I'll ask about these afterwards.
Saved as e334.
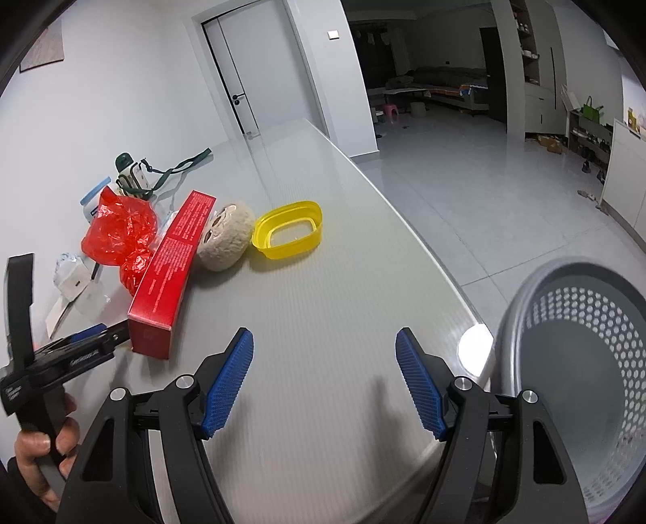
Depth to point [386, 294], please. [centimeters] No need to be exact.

~17 centimeters

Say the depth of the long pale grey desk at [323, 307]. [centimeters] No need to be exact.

~18 centimeters

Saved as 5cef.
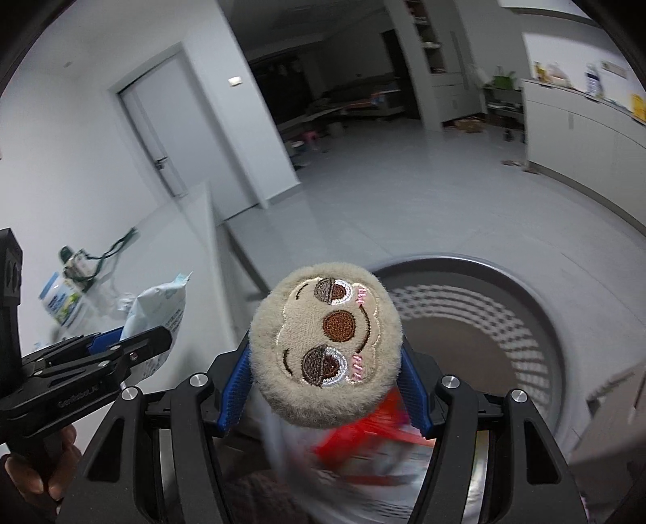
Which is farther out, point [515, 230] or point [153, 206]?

point [153, 206]

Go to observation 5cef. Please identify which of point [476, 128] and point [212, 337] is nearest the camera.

point [212, 337]

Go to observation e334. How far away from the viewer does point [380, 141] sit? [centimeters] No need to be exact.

~253 centimeters

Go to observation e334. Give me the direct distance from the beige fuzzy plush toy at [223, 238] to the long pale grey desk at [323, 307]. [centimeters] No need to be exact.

~11 centimeters

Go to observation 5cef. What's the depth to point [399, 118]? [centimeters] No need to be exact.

~363 centimeters

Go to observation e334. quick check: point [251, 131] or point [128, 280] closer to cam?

point [128, 280]

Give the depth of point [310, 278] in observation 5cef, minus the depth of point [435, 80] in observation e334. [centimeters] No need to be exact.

-353 centimeters

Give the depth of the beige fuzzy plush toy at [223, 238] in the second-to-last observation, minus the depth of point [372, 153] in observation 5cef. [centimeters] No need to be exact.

-238 centimeters

